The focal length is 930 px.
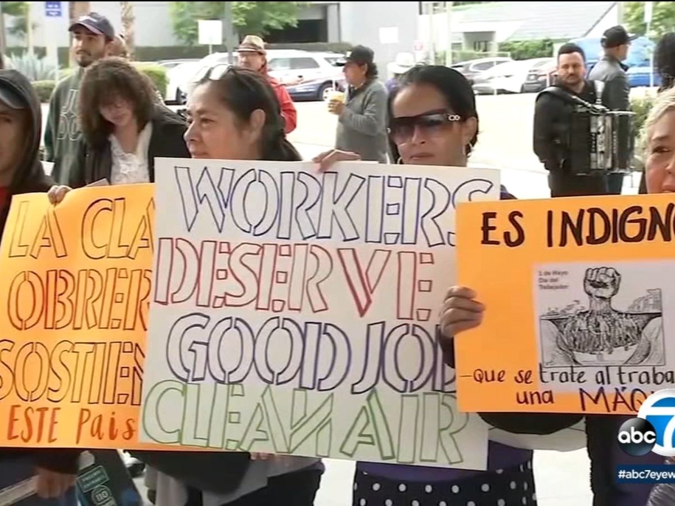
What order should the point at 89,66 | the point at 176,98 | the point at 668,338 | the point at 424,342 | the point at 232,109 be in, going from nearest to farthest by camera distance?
the point at 668,338 < the point at 424,342 < the point at 232,109 < the point at 89,66 < the point at 176,98

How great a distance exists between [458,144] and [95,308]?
82 cm

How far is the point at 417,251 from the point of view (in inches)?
68.4

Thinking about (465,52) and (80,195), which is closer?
(80,195)

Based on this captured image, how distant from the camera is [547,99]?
5.20 m

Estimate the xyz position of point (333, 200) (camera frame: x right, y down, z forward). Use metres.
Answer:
(-0.01, -0.10, 1.80)

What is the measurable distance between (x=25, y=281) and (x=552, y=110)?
376 cm

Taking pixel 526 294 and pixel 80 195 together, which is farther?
pixel 80 195

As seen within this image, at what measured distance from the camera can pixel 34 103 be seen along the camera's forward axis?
2.16m

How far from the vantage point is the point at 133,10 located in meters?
13.1

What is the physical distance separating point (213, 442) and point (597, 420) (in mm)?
710

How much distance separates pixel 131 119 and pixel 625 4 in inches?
420

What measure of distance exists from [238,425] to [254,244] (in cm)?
35

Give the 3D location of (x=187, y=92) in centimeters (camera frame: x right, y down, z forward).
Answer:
(-39, -42, 244)

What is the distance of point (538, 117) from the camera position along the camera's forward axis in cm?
523

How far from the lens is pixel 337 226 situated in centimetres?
179

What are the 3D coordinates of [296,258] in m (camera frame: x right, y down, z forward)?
(-0.08, 0.01, 1.80)

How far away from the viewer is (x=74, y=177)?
3509mm

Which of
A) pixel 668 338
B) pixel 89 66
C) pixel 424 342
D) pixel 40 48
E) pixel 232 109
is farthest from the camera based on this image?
pixel 40 48

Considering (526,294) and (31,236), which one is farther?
(31,236)

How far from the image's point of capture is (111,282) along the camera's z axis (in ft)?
6.33

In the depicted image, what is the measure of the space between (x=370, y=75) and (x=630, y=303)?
5.11m

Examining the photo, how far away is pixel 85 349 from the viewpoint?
75.5 inches
